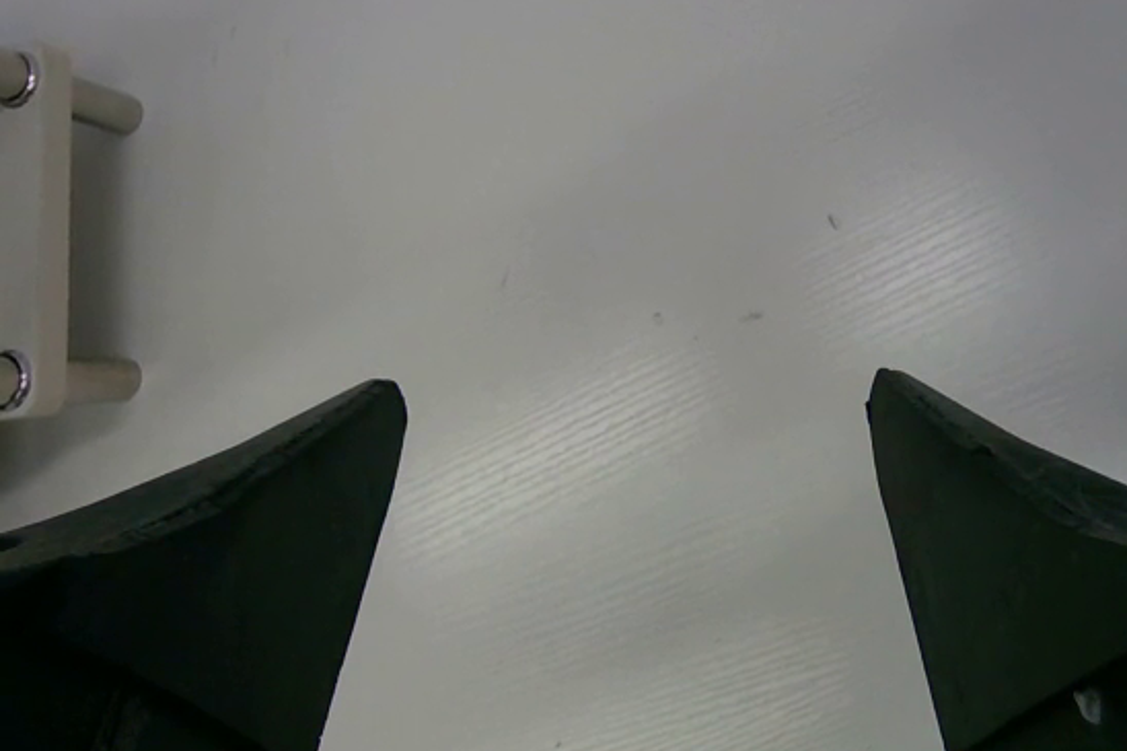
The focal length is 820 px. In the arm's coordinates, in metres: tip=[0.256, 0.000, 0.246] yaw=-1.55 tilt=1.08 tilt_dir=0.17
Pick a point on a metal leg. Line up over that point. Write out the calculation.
Metal leg: pixel (97, 381)
Spot straight below the gripper: (794, 421)
Error right in the image ≈ -0.370 m
Error up in the image ≈ 0.029 m
Image right, in the arm's axes = (cos(yaw), sin(yaw)) = (cos(-1.55), sin(-1.55)) = (0.021, -1.000)
Image up, in the arm's axes = (-sin(yaw), cos(yaw)) = (1.000, 0.021)
Move = error right × image right + error up × image up = -0.370 × (0.021, -1.000) + 0.029 × (1.000, 0.021) = (0.021, 0.371) m
New position = tip + move = (0.256, 0.000) + (0.021, 0.371) = (0.277, 0.371) m
Distance to move = √(0.021² + 0.371²) = 0.372 m
Already lined up (within 0.02 m)? 0.372 ≥ 0.02, so no
